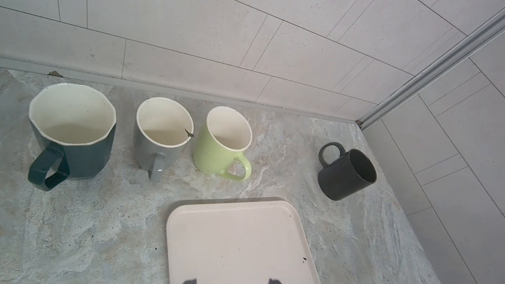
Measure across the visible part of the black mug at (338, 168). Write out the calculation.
Actual size ≈ 11.8 cm
Edges: (318, 179), (365, 156)
Apparent size = √((365 - 318)² + (179 - 156)²) = 52 px
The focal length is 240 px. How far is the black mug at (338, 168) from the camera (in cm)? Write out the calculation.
Distance from the camera = focal length × actual size / apparent size = 240 × 11.8 / 52 = 54.5 cm
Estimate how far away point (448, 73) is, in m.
0.673
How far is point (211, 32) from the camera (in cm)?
45.8
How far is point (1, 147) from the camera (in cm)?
32.3
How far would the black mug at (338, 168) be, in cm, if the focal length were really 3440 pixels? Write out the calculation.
Distance from the camera = focal length × actual size / apparent size = 3440 × 11.8 / 52 = 780.6 cm
